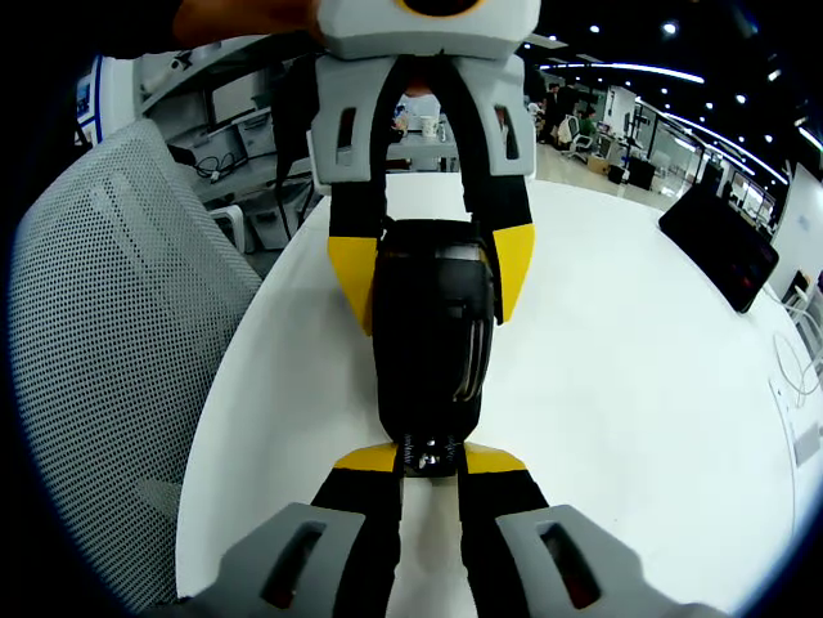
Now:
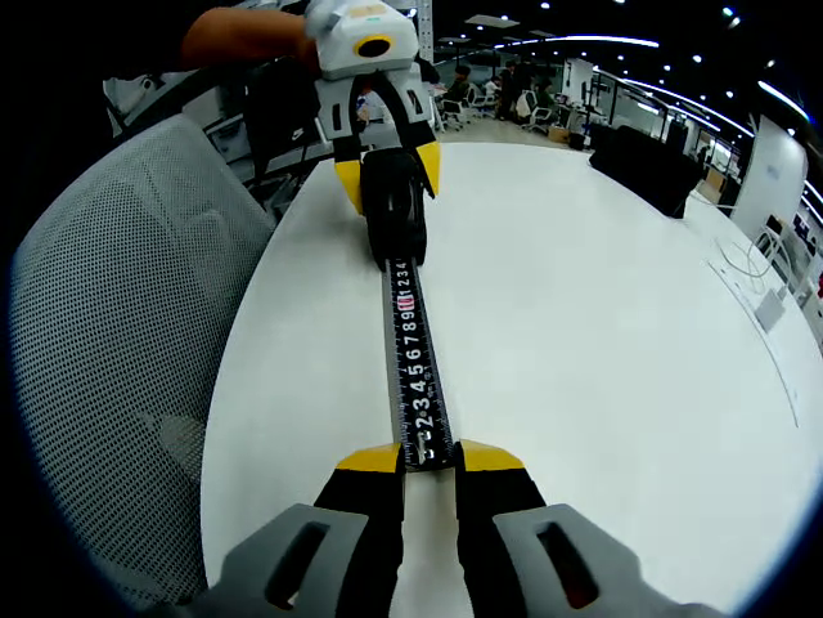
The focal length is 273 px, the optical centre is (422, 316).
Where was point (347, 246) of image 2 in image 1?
[345, 362]
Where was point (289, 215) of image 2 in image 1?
[280, 267]
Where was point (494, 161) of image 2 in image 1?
[557, 213]
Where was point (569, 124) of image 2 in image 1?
[609, 155]
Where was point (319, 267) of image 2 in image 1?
[299, 396]
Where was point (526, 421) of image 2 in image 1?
out of view
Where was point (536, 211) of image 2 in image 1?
[617, 317]
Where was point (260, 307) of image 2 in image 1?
[218, 442]
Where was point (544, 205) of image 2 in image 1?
[625, 303]
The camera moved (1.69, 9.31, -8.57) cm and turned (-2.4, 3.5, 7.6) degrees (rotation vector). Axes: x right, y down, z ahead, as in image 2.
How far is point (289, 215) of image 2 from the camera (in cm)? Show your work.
Same point in image 1: (280, 267)
Lens distortion: too large to triangulate
Depth by eye ≈ 30.5 cm
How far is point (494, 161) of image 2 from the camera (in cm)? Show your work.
Same point in image 1: (557, 213)
Lens distortion: too large to triangulate
Depth by eye ≈ 40.5 cm
